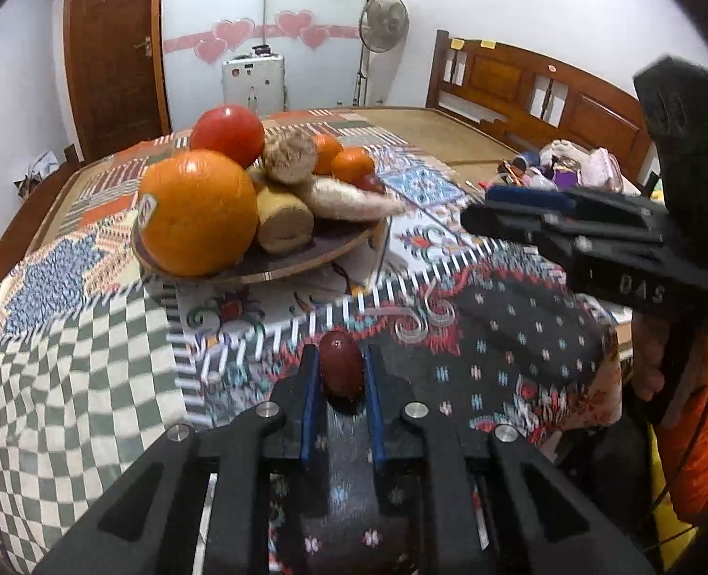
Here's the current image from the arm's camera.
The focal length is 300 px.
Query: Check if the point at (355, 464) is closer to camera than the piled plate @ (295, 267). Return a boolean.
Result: True
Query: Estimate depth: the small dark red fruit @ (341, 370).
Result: 4.4 inches
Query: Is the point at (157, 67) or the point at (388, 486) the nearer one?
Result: The point at (388, 486)
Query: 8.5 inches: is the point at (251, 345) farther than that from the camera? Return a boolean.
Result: False
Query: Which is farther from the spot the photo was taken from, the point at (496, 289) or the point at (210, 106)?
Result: The point at (210, 106)
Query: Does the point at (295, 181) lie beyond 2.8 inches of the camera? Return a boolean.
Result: True
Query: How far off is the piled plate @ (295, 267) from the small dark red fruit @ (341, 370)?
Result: 2.4 inches
